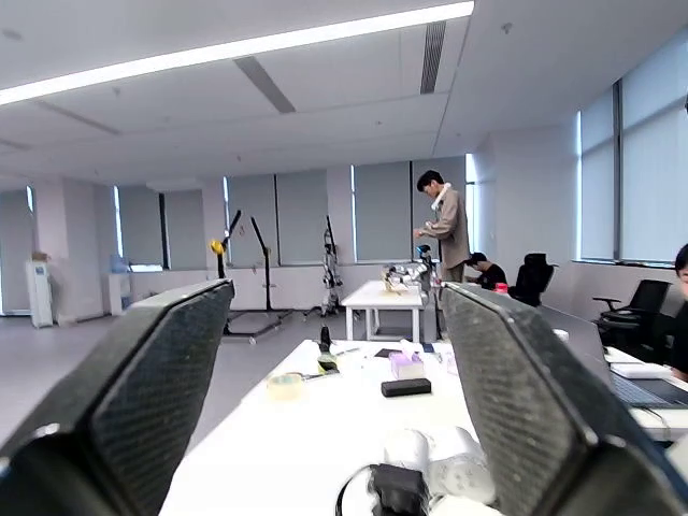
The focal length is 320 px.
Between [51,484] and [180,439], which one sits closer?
[51,484]

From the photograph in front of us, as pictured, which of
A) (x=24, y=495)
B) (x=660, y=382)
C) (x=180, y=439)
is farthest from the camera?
(x=660, y=382)

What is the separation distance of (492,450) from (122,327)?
8.0 centimetres

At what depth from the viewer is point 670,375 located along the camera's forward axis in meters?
0.987

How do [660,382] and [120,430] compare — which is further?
[660,382]

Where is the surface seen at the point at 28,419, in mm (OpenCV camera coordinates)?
(-45, 21, 46)

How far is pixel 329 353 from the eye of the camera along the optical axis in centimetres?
125.9

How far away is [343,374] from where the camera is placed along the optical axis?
113.4 cm

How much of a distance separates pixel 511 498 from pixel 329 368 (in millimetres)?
1133

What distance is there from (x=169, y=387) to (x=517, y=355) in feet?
0.225

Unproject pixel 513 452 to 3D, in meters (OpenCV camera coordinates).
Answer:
(0.033, 0.034, 0.063)

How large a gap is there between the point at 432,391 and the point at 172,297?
3.364 ft

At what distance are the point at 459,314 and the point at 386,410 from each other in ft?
2.882

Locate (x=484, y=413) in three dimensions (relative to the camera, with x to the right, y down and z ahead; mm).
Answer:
(32, 31, 74)

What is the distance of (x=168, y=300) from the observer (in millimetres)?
71

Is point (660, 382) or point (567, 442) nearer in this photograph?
point (567, 442)

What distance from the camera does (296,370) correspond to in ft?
3.817

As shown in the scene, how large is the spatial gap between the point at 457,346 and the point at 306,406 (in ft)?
2.953

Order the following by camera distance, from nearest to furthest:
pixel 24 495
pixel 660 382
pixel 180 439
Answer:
1. pixel 24 495
2. pixel 180 439
3. pixel 660 382

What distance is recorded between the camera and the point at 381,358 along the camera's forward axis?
127.3 centimetres

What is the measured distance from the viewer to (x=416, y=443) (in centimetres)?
43.2

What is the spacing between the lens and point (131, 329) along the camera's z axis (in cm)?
6.3

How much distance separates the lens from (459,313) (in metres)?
0.087
